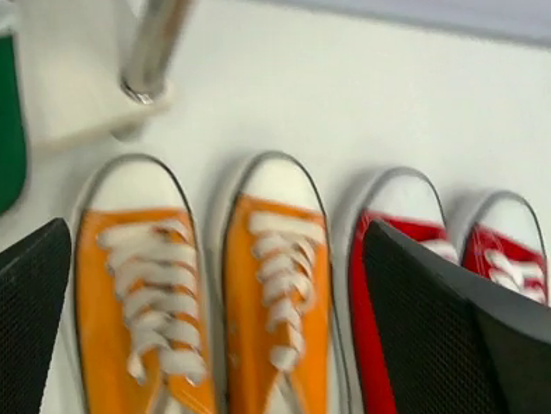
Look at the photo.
[request] 40 centimeters forward along the gripper axis — would that still leave it short of the red shoe at x=497, y=232?
[reply] No.
[request] How far to the side of the end effector does the red shoe at x=497, y=232 lie? Give it in centimetres. A rough figure will do. Leave out the unit. Positive means left.
[reply] -21
